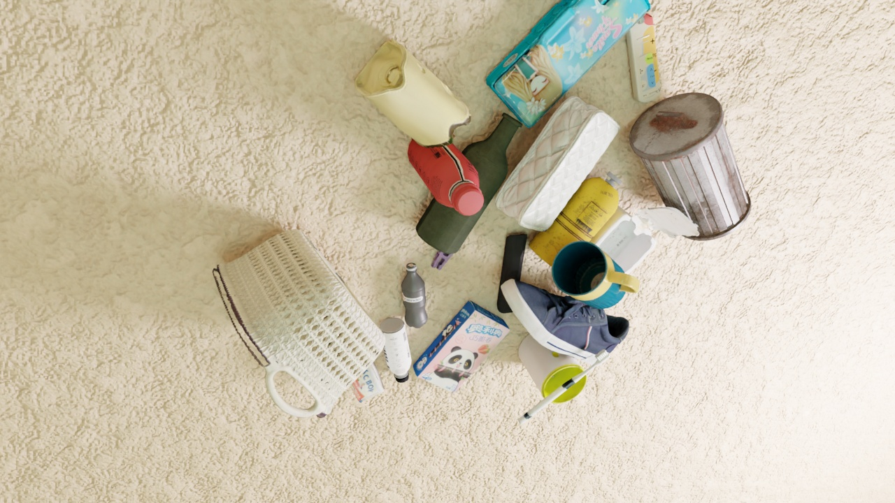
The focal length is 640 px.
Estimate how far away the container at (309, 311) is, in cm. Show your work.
Opposite edges: (246, 253), (330, 411)
Actual size ≈ 23.2 cm
Size in the image = √((330 - 246)² + (411 - 253)²) = 179 px
Distance from the camera = focal length · actual size / size in the image = 640 · 23.2 / 179 = 82.9 cm
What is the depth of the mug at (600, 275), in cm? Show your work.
Opposite edges: (558, 251), (619, 301)
Actual size ≈ 11.6 cm
Size in the image = √((619 - 558)² + (301 - 251)²) = 79 px
Distance from the camera = focal length · actual size / size in the image = 640 · 11.6 / 79 = 94.0 cm
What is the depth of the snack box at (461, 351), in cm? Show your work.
Opposite edges: (491, 313), (430, 383)
Actual size ≈ 15.5 cm
Size in the image = √((491 - 430)² + (383 - 313)²) = 93 px
Distance from the camera = focal length · actual size / size in the image = 640 · 15.5 / 93 = 106.7 cm
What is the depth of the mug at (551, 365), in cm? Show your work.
Opposite edges: (518, 352), (584, 386)
Actual size ≈ 12.9 cm
Size in the image = √((584 - 518)² + (386 - 352)²) = 74 px
Distance from the camera = focal length · actual size / size in the image = 640 · 12.9 / 74 = 111.6 cm
